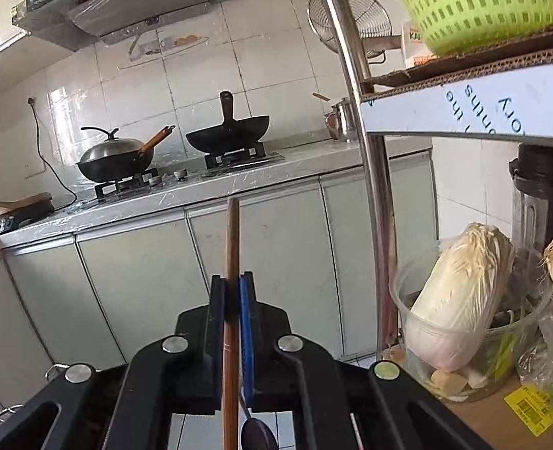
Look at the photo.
**The steel shelf post is less than 86 centimeters from camera, true?**
Yes

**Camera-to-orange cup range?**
No orange cup in this image

**From this vantage point, how far off is the point at <175, 110>?**
129.1 centimeters

**Say how far the point at <447, 1> is from the point at <283, 183>.**
73.9 centimeters

